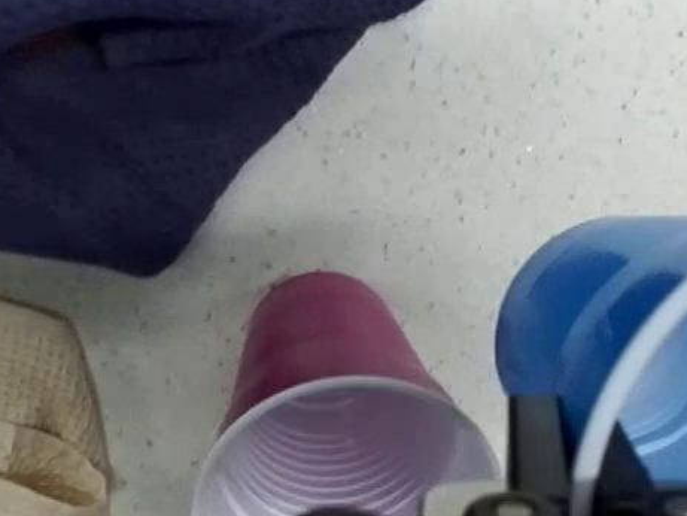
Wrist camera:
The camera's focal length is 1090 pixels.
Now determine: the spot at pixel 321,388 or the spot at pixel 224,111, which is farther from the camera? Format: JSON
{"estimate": "spot at pixel 224,111"}
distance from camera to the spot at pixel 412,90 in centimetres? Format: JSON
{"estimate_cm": 39.1}
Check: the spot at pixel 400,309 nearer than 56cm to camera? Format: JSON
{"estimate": true}
